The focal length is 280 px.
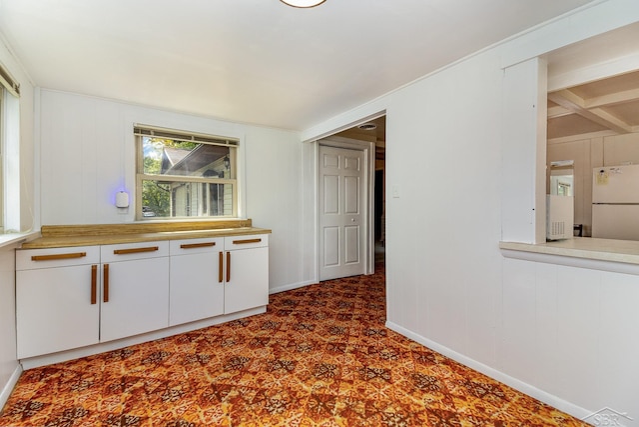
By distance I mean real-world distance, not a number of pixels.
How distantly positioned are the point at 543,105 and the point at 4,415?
3595 millimetres

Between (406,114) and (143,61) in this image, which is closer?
(143,61)

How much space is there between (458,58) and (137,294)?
3.14 m

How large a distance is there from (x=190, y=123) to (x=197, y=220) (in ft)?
3.70

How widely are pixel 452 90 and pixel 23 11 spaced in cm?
269

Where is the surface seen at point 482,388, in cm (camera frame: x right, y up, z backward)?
(103, -110, -178)

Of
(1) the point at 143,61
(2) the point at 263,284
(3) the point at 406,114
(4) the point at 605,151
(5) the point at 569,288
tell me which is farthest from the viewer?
(4) the point at 605,151

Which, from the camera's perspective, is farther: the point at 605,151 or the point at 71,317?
the point at 605,151

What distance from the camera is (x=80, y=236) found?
2580 millimetres

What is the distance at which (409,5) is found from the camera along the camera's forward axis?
148cm

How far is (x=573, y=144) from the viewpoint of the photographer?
4.35 metres

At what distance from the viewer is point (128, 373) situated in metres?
1.99

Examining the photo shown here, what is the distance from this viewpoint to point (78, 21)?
162cm

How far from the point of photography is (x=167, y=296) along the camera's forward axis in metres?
2.53

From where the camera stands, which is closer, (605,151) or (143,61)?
(143,61)

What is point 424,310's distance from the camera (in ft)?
7.71

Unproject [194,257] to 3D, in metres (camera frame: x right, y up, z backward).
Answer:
(-1.19, -0.42, -2.67)

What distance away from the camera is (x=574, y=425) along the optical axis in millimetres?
1485

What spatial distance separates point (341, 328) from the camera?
8.87 feet

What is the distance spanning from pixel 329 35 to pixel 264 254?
7.14ft

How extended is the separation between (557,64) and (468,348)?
79.5 inches

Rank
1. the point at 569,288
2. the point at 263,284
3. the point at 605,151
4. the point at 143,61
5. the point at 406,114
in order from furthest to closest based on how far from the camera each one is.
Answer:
1. the point at 605,151
2. the point at 263,284
3. the point at 406,114
4. the point at 143,61
5. the point at 569,288

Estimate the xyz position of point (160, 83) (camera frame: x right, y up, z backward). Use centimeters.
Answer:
(-138, 112, -244)
